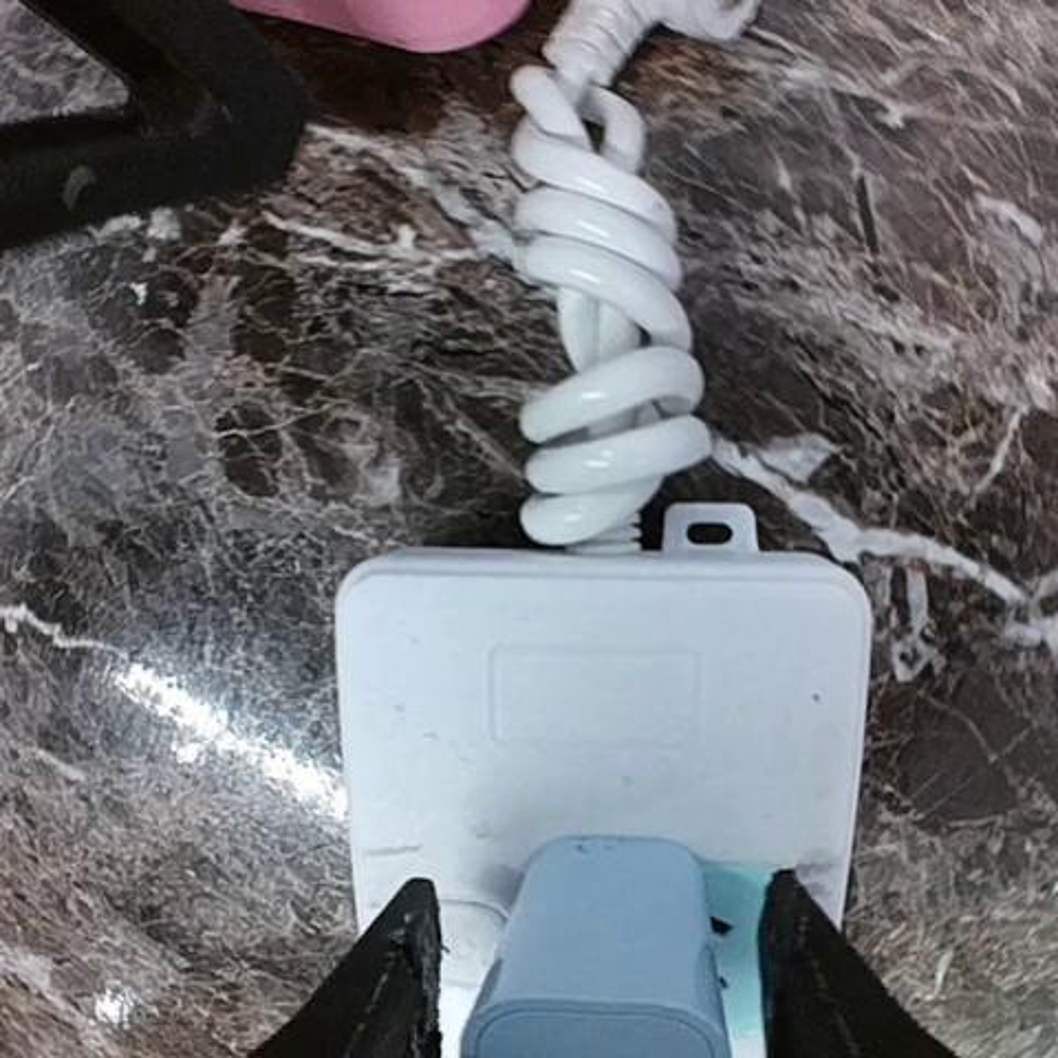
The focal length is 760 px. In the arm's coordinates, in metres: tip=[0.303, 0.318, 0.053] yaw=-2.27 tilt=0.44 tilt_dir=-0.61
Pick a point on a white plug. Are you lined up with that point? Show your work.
White plug: pixel (600, 34)
Spot straight below the gripper: (599, 913)
Offset right in the picture: about 0.000 m
Offset up in the picture: about 0.140 m
Picture right, in the arm's axes = (cos(yaw), sin(yaw)) = (cos(-2.27), sin(-2.27)) = (-0.644, -0.765)
Picture up, in the arm's axes = (-sin(yaw), cos(yaw)) = (0.765, -0.644)
Move = offset right * picture right + offset up * picture up = 0.000 * (-0.644, -0.765) + 0.140 * (0.765, -0.644) = (0.107, -0.090) m
New position = tip + move = (0.303, 0.318) + (0.107, -0.090) = (0.410, 0.228) m
Distance to move = sqrt(0.107^2 + (-0.090)^2) = 0.140 m
Lined up (within 0.02 m)? 0.140 >= 0.02, so no
